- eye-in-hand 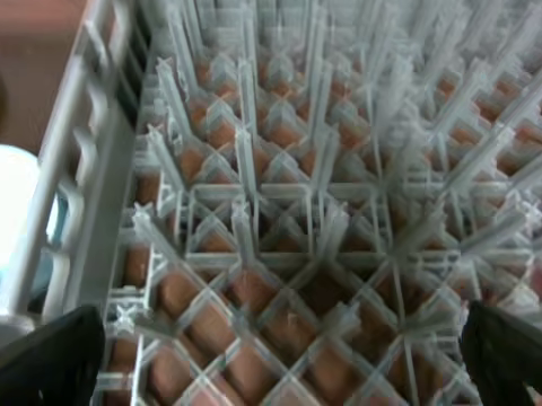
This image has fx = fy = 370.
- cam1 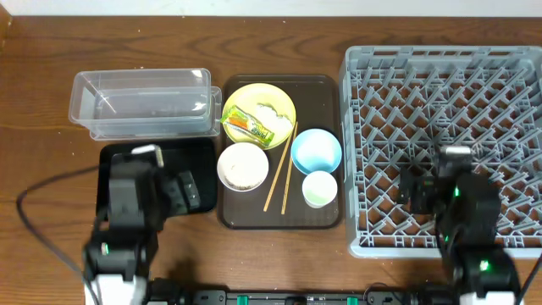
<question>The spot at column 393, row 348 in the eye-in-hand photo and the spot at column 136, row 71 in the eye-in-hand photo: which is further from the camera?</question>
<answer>spot at column 136, row 71 in the eye-in-hand photo</answer>
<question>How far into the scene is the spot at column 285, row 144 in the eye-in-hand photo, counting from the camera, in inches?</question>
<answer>12.6</answer>
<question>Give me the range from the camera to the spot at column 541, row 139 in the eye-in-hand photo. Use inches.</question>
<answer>12.6</answer>
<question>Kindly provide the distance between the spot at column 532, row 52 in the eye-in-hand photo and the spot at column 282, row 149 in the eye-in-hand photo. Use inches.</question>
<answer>10.6</answer>
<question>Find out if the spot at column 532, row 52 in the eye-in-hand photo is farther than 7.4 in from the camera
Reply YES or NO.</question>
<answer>YES</answer>
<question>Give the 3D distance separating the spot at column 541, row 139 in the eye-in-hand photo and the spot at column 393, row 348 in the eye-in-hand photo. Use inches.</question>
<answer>9.2</answer>
